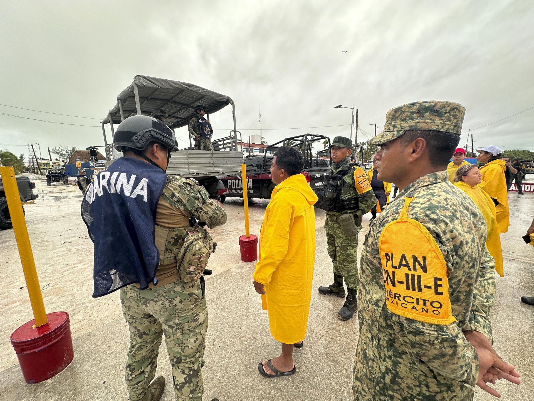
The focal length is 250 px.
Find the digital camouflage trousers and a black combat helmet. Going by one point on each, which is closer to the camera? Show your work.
Digital camouflage trousers: pixel (343, 253), depth ≈ 220.9 cm
Black combat helmet: pixel (143, 134), depth ≈ 125.7 cm
Comparison: 125.7 < 220.9
Closer to the camera: black combat helmet
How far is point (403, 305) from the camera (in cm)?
84.5
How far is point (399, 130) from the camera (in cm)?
100.2
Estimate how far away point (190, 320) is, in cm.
131.4
